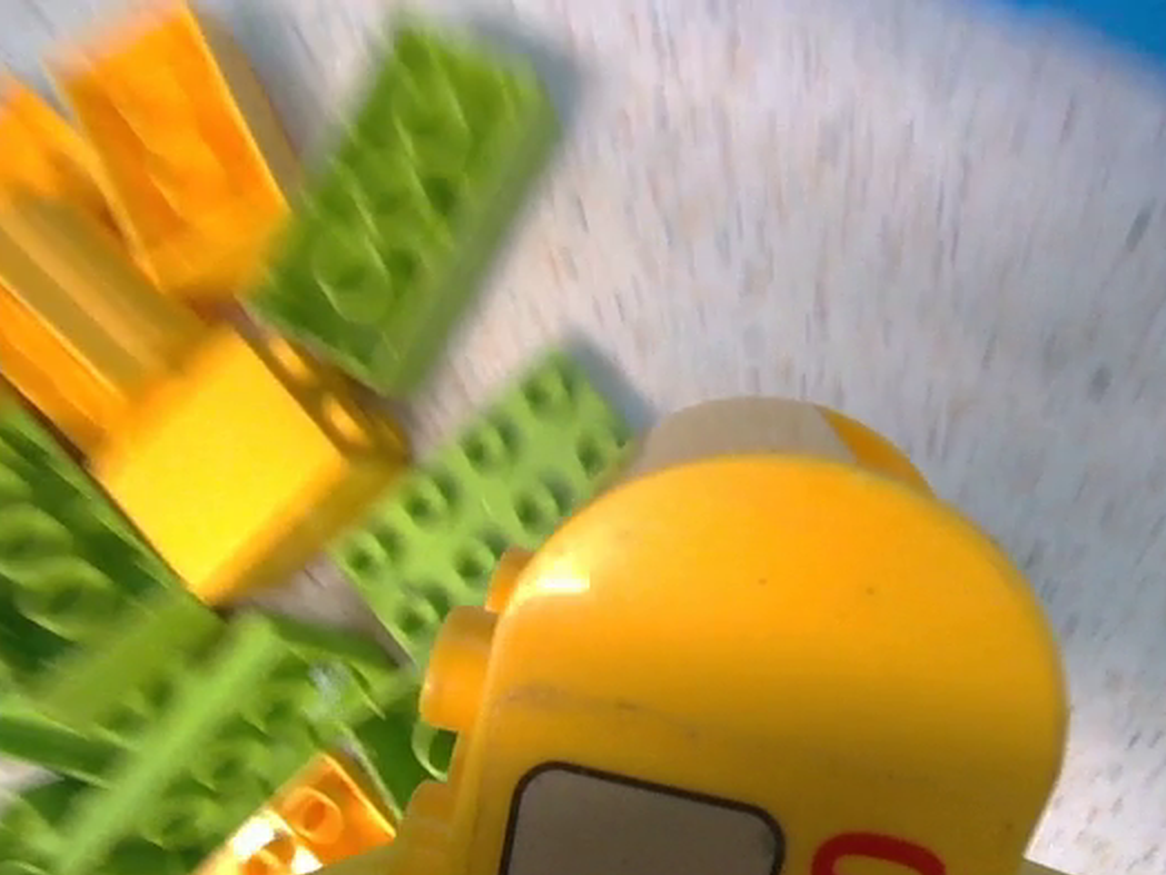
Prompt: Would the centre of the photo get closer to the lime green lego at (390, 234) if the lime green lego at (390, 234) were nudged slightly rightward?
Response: Yes

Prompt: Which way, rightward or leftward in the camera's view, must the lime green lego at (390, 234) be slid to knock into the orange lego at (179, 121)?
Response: Leftward

